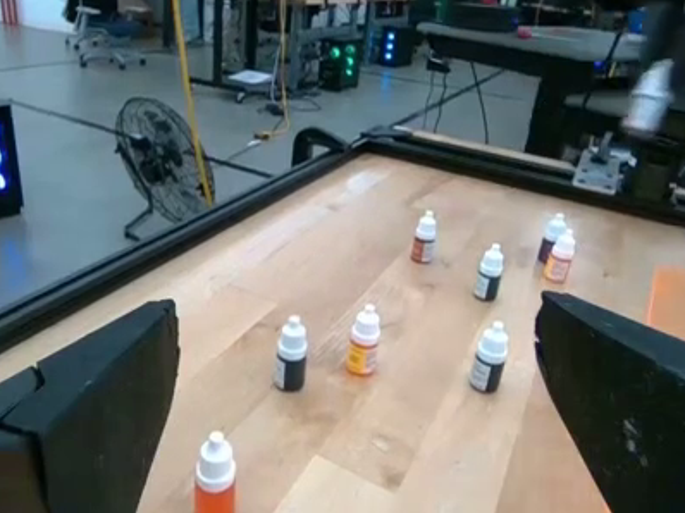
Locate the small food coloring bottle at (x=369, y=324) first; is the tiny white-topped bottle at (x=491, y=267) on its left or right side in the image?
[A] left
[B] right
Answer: B
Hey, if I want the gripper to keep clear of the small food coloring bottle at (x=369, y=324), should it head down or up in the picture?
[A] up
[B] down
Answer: A
